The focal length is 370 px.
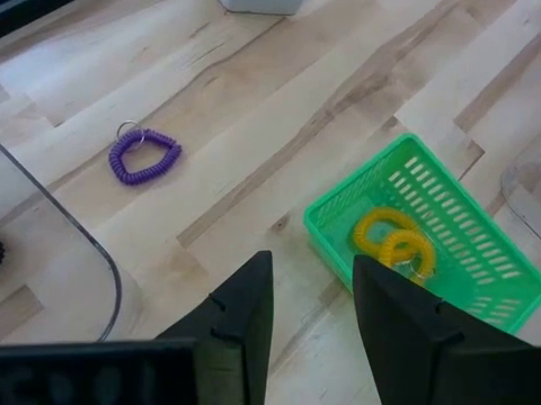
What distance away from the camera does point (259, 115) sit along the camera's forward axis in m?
0.325

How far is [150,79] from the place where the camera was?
0.322 metres

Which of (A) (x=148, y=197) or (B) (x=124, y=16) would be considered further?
(B) (x=124, y=16)

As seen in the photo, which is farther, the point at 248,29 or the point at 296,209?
the point at 248,29

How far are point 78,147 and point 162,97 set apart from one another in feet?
0.262

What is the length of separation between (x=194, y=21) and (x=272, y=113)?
0.117m

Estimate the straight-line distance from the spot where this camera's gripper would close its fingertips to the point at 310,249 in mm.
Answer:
187

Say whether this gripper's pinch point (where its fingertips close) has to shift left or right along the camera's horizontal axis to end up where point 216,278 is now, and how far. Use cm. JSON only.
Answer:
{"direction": "left", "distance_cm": 5.5}

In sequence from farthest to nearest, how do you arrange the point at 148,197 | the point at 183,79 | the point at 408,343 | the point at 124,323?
the point at 183,79
the point at 148,197
the point at 124,323
the point at 408,343

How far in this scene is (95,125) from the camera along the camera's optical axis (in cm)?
30.3

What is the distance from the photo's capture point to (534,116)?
36.5cm

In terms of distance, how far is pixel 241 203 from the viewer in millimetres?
299

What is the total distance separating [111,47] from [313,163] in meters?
0.206

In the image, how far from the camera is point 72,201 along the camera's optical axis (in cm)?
28.3

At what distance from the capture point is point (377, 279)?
86 mm

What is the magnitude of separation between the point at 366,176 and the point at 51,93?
0.265 meters

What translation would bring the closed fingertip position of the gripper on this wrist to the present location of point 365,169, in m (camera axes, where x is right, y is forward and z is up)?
(0.052, 0.144, 0.043)

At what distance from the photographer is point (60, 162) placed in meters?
0.290

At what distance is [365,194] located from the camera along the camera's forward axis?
309 millimetres

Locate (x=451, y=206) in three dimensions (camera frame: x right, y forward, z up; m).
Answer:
(0.140, 0.276, -0.003)

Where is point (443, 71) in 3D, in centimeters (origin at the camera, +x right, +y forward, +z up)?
(17.8, 36.7, 13.5)

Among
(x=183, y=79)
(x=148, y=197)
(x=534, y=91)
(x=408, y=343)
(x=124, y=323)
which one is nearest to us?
(x=408, y=343)

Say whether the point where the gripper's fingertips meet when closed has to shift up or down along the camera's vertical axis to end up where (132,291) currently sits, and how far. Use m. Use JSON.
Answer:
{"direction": "down", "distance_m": 0.045}

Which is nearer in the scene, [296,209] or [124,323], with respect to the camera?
[124,323]

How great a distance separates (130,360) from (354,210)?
11.12 inches

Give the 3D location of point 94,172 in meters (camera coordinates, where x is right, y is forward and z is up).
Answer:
(-0.138, 0.291, 0.023)
